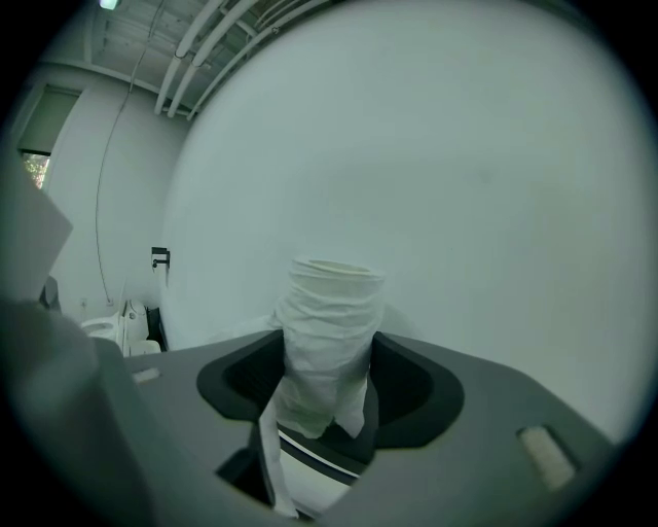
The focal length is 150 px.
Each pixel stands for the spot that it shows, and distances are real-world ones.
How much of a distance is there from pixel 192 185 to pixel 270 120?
0.385 meters

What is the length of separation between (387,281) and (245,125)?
1.550 ft

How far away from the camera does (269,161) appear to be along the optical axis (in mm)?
230

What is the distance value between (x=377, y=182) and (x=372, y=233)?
0.177 ft

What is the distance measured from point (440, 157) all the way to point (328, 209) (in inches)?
5.12

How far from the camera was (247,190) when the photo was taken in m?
0.249

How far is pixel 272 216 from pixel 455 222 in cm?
22.1

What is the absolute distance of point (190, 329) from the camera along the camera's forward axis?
12.36 inches

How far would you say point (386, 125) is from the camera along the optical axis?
14.2 centimetres

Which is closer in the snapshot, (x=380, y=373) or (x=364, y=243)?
(x=380, y=373)

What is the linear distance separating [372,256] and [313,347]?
10.1 cm

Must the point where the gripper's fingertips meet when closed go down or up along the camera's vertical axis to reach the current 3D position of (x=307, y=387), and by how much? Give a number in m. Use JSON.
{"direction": "down", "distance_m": 0.021}

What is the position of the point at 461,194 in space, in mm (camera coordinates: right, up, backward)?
(119, 60, -109)

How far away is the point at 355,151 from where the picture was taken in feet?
0.522

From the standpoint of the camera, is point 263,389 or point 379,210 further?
point 379,210

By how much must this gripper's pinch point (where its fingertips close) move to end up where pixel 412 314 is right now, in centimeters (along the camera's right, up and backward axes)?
(8.2, 0.4, -1.9)

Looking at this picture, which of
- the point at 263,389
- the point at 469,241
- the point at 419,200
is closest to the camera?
the point at 263,389

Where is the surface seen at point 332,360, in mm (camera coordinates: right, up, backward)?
(2, -53, -74)

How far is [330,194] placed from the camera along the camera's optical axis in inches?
6.78

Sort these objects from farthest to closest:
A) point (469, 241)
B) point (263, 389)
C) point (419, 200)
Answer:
point (419, 200) > point (469, 241) > point (263, 389)

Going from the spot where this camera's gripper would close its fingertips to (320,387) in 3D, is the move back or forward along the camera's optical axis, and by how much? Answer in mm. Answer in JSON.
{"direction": "back", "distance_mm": 32}

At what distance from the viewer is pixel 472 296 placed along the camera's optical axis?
102 mm

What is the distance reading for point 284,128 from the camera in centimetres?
22.2

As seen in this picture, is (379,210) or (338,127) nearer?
(379,210)

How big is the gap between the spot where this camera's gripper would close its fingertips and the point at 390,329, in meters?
0.070

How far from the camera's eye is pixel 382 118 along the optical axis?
0.470 feet

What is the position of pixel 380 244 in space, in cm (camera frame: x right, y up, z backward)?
(4.9, 1.5, -14.4)
